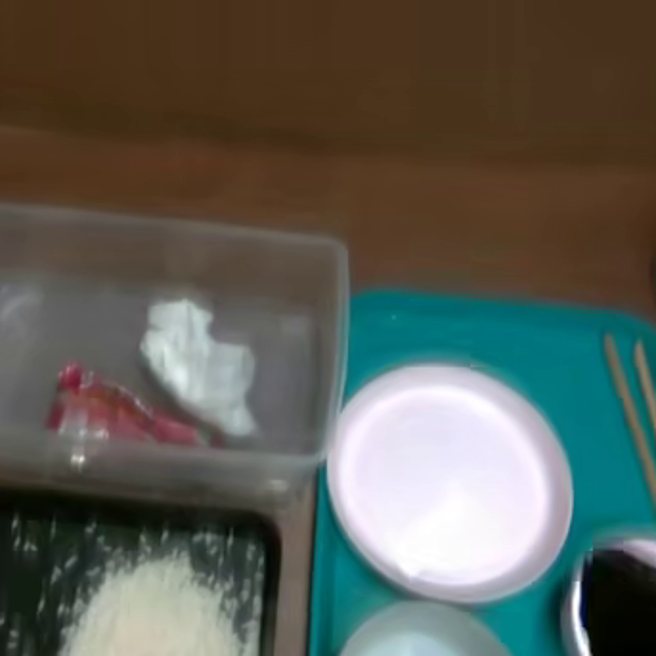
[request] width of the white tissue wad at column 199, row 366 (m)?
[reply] 0.06 m.
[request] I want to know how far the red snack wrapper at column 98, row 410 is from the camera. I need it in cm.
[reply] 47 cm.
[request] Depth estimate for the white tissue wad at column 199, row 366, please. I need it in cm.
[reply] 48 cm.
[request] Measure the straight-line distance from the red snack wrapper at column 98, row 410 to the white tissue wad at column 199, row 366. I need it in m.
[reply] 0.08 m.
